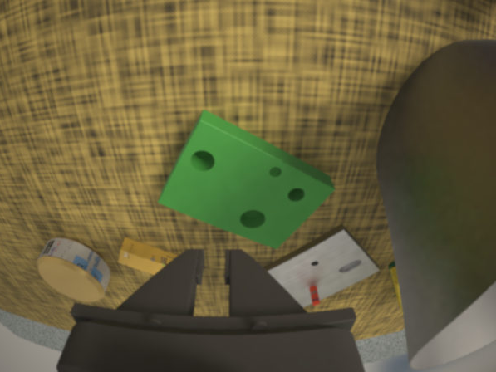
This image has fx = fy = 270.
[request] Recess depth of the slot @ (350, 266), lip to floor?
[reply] 0.4cm
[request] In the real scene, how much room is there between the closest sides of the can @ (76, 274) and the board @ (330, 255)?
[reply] 15.3cm
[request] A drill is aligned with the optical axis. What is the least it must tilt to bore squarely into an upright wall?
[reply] 52 deg
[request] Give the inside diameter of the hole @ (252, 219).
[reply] 1.9cm
